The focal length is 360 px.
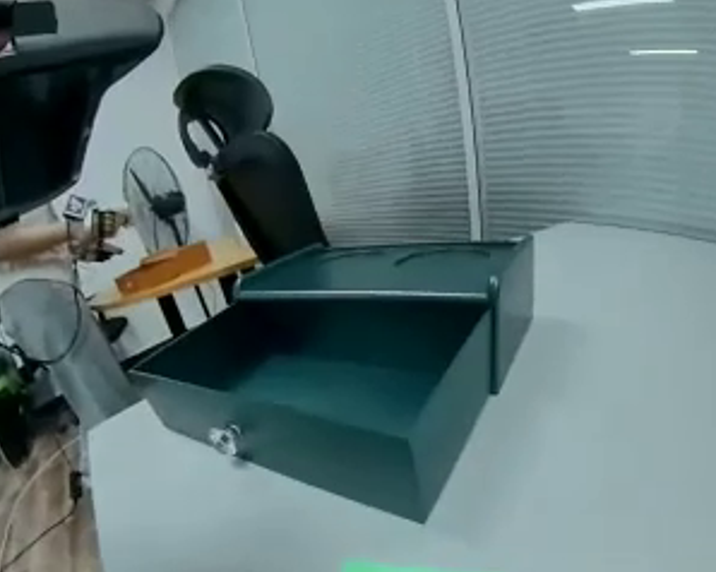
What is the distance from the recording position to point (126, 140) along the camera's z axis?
268.3cm

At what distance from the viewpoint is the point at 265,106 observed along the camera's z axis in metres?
0.663

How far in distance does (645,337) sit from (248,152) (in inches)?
25.54

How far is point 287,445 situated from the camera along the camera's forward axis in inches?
6.95

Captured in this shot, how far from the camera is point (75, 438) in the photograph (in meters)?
2.061

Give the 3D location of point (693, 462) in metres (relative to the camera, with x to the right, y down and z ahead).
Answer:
(0.187, 0.081, 0.138)

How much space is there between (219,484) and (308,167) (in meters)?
1.736

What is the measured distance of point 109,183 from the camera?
265.5 cm

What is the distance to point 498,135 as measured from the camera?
1009 mm

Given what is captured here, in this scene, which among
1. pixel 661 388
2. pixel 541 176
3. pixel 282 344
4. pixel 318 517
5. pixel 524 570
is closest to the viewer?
pixel 524 570

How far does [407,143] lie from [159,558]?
1.333m

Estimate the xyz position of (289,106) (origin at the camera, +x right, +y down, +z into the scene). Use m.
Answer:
(-0.317, -0.858, 1.752)

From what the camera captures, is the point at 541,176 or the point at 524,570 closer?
the point at 524,570

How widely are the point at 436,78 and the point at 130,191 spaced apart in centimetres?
246.7

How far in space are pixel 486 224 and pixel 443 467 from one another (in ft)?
3.501

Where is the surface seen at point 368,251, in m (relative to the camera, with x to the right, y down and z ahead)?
(0.011, -0.038, 0.403)

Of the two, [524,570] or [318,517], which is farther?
[318,517]

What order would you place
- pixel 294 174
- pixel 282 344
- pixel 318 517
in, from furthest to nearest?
1. pixel 294 174
2. pixel 282 344
3. pixel 318 517

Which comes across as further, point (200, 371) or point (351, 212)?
point (351, 212)

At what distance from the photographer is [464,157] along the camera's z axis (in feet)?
3.674

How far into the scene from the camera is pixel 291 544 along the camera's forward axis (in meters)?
0.145

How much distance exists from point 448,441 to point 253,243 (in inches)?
39.11

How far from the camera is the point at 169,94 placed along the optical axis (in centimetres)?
280.6
